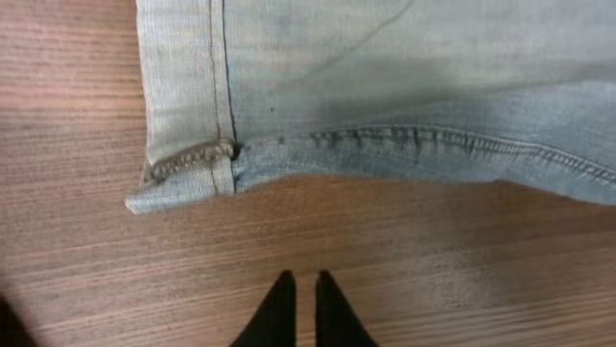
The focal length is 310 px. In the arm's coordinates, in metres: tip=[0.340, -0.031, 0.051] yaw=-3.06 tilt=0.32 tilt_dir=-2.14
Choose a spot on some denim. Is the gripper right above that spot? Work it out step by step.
Denim: at (441, 91)
Spot straight below the gripper: (280, 215)
Error right in the image ≈ 0.082 m
Error up in the image ≈ 0.062 m
Image right, in the arm's axes = (cos(yaw), sin(yaw)) = (cos(-3.06), sin(-3.06)) = (-0.997, -0.082)
Image up, in the arm's axes = (-sin(yaw), cos(yaw)) = (0.082, -0.997)
Move = error right × image right + error up × image up = 0.082 × (-0.997, -0.082) + 0.062 × (0.082, -0.997) = (-0.077, -0.069) m
New position = tip + move = (0.340, -0.031) + (-0.077, -0.069) = (0.263, -0.100) m
Length of the move = √((-0.077)² + (-0.069)²) = 0.103 m
Lined up (within 0.02 m)? 0.103 ≥ 0.02, so no
